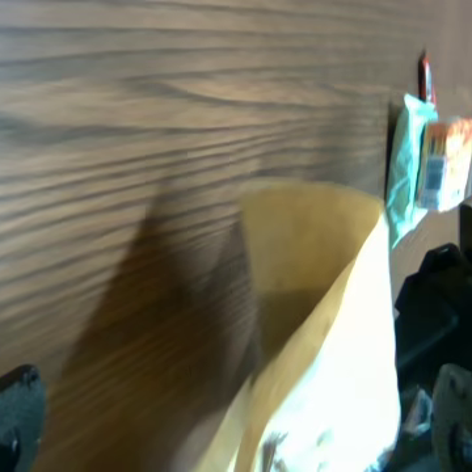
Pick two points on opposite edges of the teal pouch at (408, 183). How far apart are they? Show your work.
Actual span ≈ 11.9 cm
Opposite edges: (402, 236), (418, 98)
Span in the image = √((418 - 402)² + (236 - 98)²) = 139 px
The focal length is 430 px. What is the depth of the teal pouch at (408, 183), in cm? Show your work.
Depth = focal length · actual span / span in the image = 430 · 11.9 / 139 = 36.8 cm
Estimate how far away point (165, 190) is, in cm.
14.7
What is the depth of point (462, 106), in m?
0.648
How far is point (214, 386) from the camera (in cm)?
19.1
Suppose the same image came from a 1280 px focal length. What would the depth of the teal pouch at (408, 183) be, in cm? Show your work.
Depth = focal length · actual span / span in the image = 1280 · 11.9 / 139 = 109.6 cm
